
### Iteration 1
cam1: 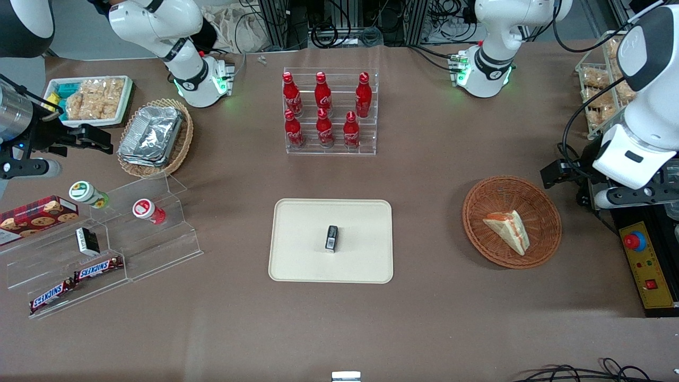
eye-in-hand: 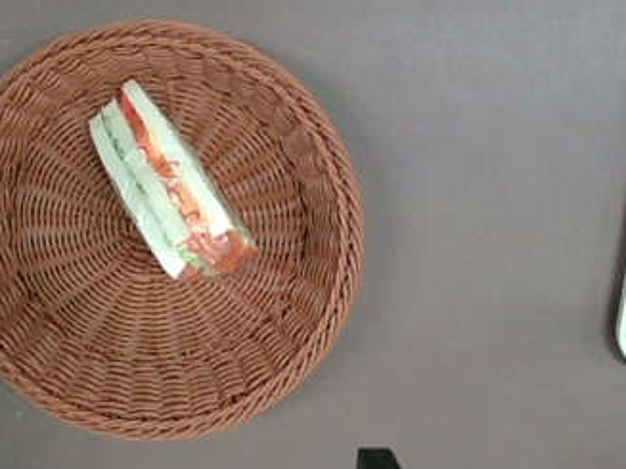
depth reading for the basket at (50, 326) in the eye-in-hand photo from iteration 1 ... 55.4cm
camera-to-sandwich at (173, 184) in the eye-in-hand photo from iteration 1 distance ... 44.7cm

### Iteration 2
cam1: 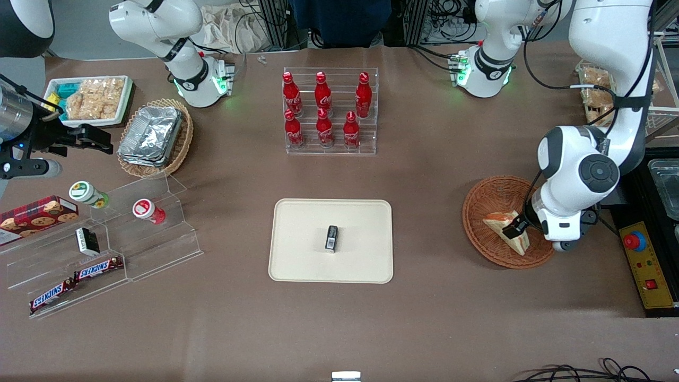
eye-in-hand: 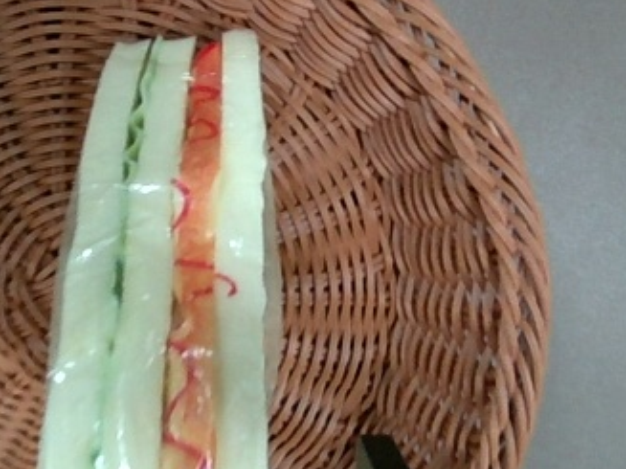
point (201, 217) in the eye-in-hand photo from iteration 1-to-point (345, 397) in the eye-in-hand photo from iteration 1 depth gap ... 16.4cm
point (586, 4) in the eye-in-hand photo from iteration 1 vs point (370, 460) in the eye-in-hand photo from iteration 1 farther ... point (586, 4) in the eye-in-hand photo from iteration 1
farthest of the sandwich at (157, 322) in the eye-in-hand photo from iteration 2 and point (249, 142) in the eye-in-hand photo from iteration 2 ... point (249, 142) in the eye-in-hand photo from iteration 2
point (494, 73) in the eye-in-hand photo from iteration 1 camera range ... 55.8cm
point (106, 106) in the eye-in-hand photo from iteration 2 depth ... 20.6cm
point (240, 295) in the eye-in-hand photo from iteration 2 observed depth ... 17.5cm
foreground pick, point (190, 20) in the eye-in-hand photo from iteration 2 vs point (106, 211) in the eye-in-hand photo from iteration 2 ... point (106, 211) in the eye-in-hand photo from iteration 2
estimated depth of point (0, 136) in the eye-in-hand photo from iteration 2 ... 24.7cm
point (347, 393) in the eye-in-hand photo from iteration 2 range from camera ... 27.8cm
